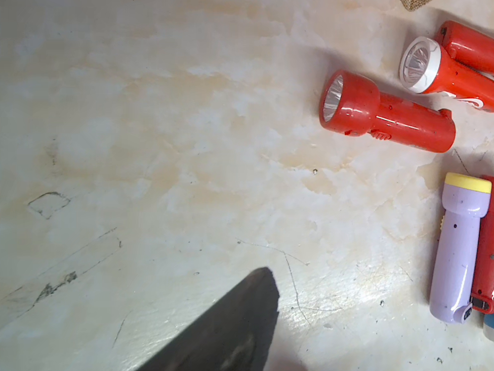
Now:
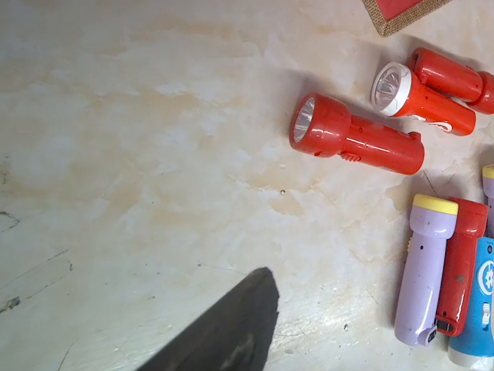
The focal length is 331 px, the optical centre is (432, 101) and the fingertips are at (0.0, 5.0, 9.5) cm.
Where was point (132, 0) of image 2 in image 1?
out of view
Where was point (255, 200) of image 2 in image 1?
[288, 179]
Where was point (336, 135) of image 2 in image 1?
[365, 114]
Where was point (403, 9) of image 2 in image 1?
out of view
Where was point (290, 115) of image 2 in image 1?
[319, 94]
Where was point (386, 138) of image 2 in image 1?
[416, 115]
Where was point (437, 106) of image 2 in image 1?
[467, 82]
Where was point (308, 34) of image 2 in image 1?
[333, 10]
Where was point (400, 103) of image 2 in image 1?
[429, 79]
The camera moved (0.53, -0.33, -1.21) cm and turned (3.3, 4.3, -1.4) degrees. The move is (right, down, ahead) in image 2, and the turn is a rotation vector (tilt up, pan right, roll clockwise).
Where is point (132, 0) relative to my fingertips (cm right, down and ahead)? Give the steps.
Same point in image 1: out of view, so can't triangulate
Depth: about 21.7 cm
Right of the camera: about -19.8 cm
Down from the camera: about -6.2 cm
Offset = (right, down, depth) - fingertips = (-19.8, -6.2, 21.7) - (0.0, 5.0, 9.5) = (-19.8, -11.2, 12.2) cm
Between the fingers? no
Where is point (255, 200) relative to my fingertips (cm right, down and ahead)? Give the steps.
Same point in image 1: (288, 179)
Lens distortion: small
With the camera's turn undone = (288, 179) rotated by (-3.3, -4.3, 1.4) degrees = (253, 199)
Shift in x = 253 - 255 = -2 px, too small to triangulate
Depth: about 25.2 cm
Right of the camera: about -13.5 cm
Down from the camera: about 7.1 cm
Offset = (right, down, depth) - fingertips = (-13.5, 7.1, 25.2) - (0.0, 5.0, 9.5) = (-13.5, 2.1, 15.7) cm
Between the fingers? no
